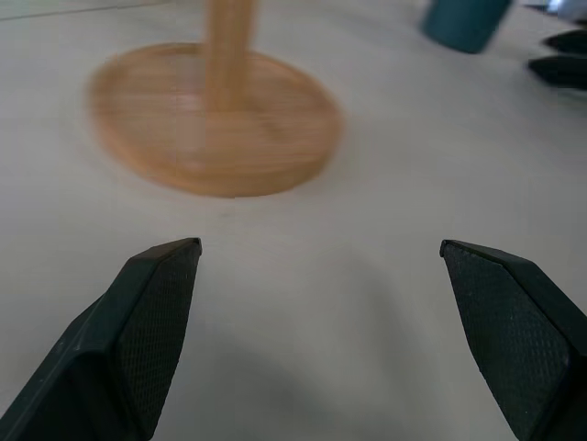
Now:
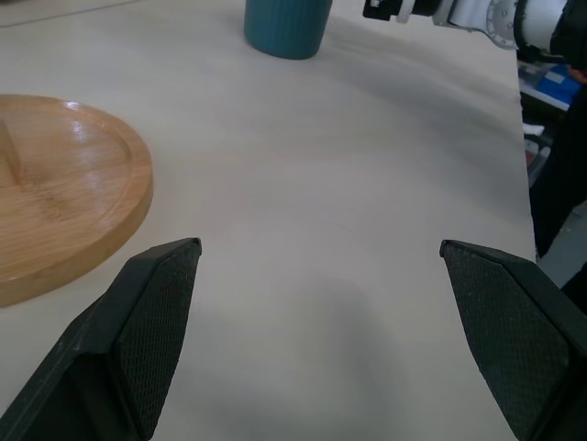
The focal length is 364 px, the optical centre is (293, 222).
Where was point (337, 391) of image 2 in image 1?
hidden
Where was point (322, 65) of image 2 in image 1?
[490, 62]
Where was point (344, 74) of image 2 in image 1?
[513, 73]
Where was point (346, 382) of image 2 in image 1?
hidden
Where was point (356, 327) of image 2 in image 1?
hidden
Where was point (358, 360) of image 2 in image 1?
hidden
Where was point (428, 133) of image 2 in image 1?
out of view
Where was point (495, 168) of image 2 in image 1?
out of view
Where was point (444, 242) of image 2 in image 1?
on the gripper
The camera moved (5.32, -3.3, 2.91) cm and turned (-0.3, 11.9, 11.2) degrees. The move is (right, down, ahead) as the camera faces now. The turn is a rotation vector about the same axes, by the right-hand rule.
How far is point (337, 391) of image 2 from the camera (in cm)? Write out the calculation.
In image 1: hidden, so can't triangulate
Depth by eye ≈ 12.2 cm
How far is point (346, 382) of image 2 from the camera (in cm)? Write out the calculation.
In image 1: hidden, so can't triangulate
Depth by eye ≈ 12.4 cm
